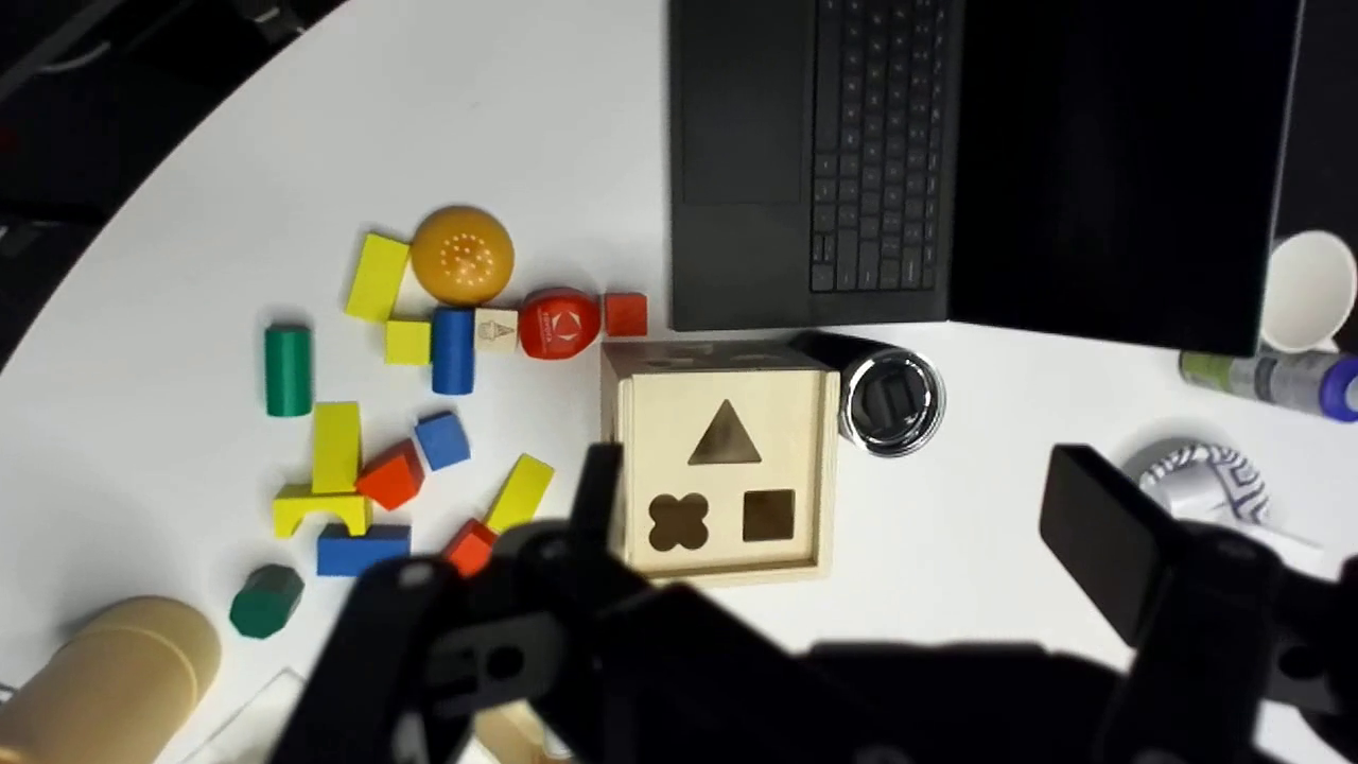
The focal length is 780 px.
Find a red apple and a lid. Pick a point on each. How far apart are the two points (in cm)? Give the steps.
Red apple: pixel (559, 323), depth: about 53.6 cm
Lid: pixel (727, 479), depth: about 49.0 cm
Offset across the image: about 15.2 cm
Depth offset = 53.6 - 49.0 = 4.6 cm
Total distance = sqrt(offset across the image^2 + depth offset^2) = sqrt(15.2^2 + 4.6^2) = 15.9 cm
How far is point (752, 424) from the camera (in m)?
0.486
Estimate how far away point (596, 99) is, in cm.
55.7
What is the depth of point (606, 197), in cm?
57.1
